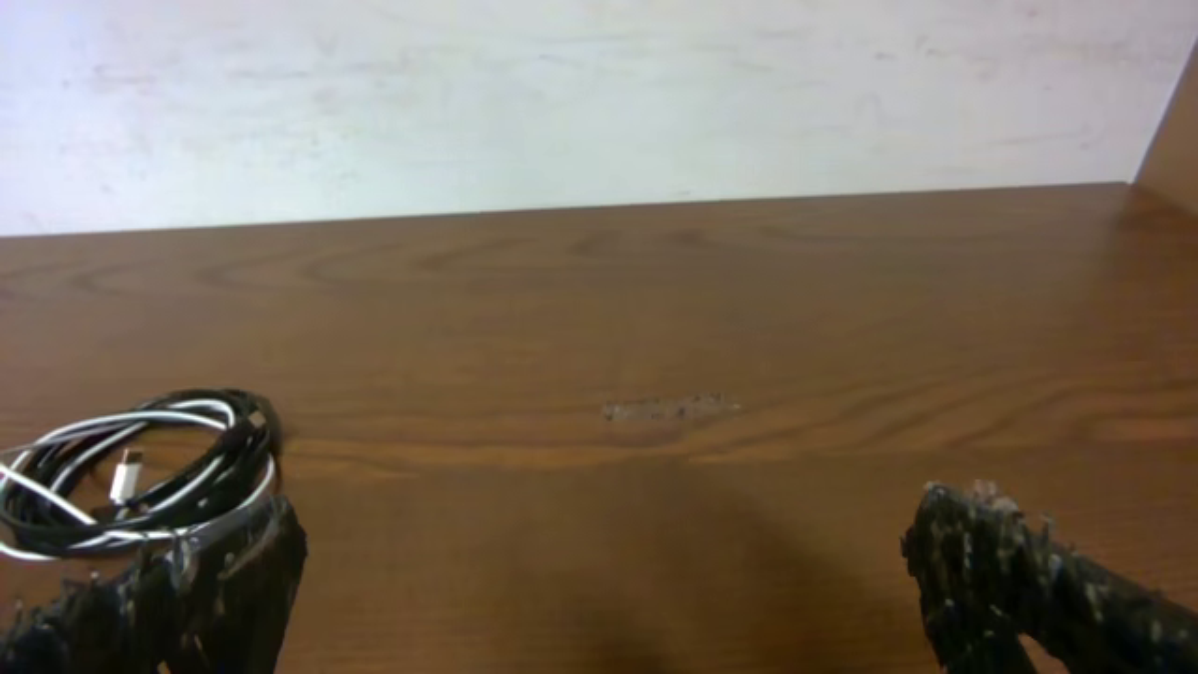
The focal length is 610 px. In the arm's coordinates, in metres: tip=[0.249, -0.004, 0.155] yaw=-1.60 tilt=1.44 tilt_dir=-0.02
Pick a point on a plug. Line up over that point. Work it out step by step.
Plug: at (130, 470)
Spot straight below the gripper: below the image
Gap right in the image ≈ -0.268 m
Gap up in the image ≈ 0.181 m
Image right, in the arm's axes = (cos(yaw), sin(yaw)) = (cos(-1.60), sin(-1.60)) = (-0.029, -1.000)
Image up, in the arm's axes = (-sin(yaw), cos(yaw)) = (1.000, -0.029)
Move = gap right × image right + gap up × image up = -0.268 × (-0.029, -1.000) + 0.181 × (1.000, -0.029) = (0.189, 0.263) m
Target = tip + move = (0.249, -0.004) + (0.189, 0.263) = (0.438, 0.259) m
Distance to move = √(0.189² + 0.263²) = 0.324 m
Already lined up (within 0.02 m)? 0.324 ≥ 0.02, so no
